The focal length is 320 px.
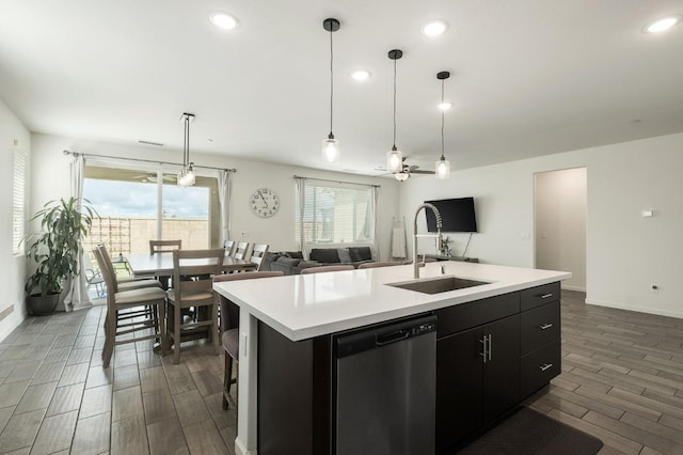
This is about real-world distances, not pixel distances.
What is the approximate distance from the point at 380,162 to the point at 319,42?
4350 millimetres

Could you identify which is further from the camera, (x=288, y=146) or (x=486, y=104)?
(x=288, y=146)

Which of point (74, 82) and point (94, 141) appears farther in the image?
point (94, 141)

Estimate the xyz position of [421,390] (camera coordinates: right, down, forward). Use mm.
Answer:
(369, 755, 1465)

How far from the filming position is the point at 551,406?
224 cm

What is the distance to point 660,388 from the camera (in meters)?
2.51

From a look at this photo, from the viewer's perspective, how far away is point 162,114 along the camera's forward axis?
3793 mm

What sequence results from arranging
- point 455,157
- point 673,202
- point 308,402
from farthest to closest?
1. point 455,157
2. point 673,202
3. point 308,402

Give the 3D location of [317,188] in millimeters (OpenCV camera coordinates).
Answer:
(-563, -914, 7402)

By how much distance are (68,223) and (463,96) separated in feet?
17.5

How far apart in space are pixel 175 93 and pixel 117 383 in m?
2.69

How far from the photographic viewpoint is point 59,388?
2.44 meters

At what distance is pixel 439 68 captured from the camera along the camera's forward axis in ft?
8.81

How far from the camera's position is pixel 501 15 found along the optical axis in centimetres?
200

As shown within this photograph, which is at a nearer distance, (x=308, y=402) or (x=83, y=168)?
(x=308, y=402)

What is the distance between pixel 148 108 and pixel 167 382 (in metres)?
2.91

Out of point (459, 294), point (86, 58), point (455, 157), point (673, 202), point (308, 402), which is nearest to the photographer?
point (308, 402)

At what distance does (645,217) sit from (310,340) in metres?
5.89

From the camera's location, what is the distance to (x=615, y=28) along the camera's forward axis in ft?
6.99

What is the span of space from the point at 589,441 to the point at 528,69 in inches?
108

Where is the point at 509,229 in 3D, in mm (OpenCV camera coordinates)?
(3430, 33, 6441)

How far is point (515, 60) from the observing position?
2.54 m

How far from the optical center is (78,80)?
2.94 meters
